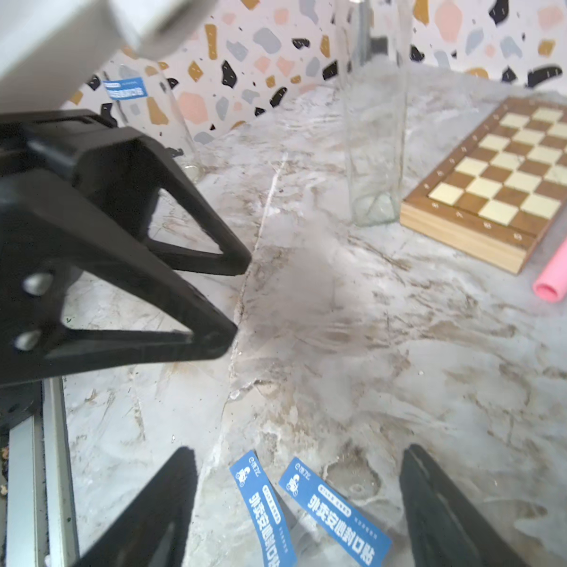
The sideways correction needed to align the end effector with the blue printed label strip at (367, 544) is 39 millimetres to the right.
The sideways correction needed to align the end effector with the chessboard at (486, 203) is 176 millimetres to the right.
In camera coordinates, the blue printed label strip at (367, 544) has a depth of 187 millimetres.
In the tool frame, the up-or-down offset from the tool line to the blue printed label strip at (367, 544) is 125 millimetres down.
As far as I can tell, the chessboard is 302 millimetres from the camera.
